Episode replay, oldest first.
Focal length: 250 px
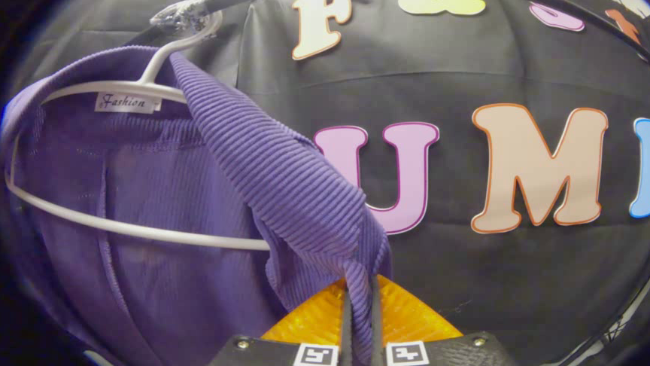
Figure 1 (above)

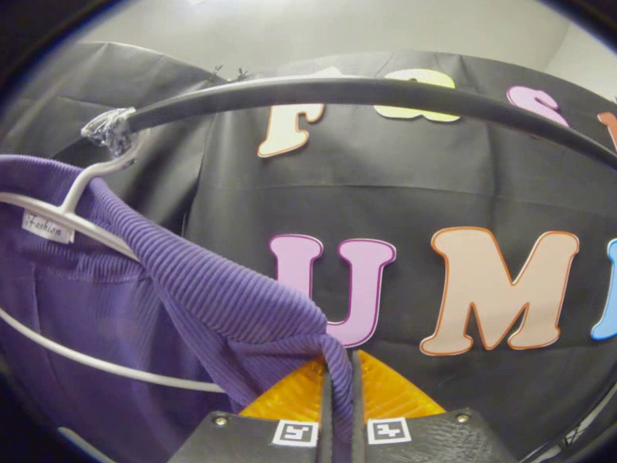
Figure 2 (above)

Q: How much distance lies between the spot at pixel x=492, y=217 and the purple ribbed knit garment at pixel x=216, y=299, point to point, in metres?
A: about 0.502 m
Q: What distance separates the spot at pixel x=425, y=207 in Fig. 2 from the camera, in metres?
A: about 0.455 m
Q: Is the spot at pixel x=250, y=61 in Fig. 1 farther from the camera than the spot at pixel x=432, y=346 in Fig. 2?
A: yep
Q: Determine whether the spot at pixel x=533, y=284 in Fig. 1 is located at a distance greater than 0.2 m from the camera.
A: yep
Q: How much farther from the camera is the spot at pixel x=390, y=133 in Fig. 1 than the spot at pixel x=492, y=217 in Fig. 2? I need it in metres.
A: 0.121 m
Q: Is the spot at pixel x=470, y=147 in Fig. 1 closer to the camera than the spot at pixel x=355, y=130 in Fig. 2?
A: yep
